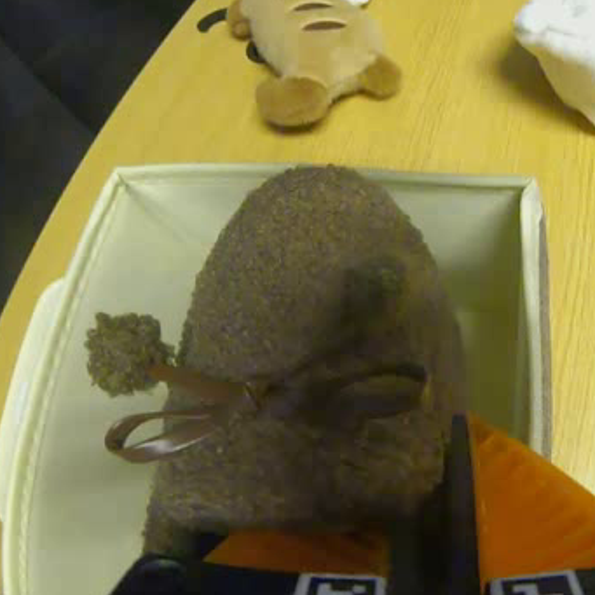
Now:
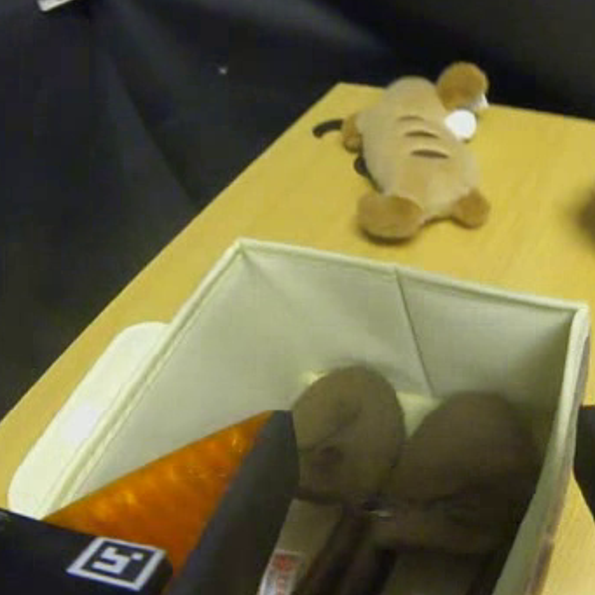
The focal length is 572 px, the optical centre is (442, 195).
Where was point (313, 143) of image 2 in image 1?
[199, 40]
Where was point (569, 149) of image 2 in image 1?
[478, 0]
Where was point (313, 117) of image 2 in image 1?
[195, 13]
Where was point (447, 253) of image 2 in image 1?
[362, 132]
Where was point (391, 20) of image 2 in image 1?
out of view
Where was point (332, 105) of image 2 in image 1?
out of view
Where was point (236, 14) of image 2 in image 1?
out of view
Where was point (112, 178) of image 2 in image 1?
[7, 127]
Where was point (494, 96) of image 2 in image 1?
out of view
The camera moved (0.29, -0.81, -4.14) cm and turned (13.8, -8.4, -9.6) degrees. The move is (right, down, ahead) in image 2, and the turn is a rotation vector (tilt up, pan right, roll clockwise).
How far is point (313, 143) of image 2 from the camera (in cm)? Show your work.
In image 1: (199, 40)
Lens distortion: too large to triangulate
Estimated depth ≈ 66.6 cm
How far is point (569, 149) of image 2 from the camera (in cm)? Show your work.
In image 1: (478, 0)
Lens distortion: too large to triangulate
Estimated depth ≈ 61.2 cm
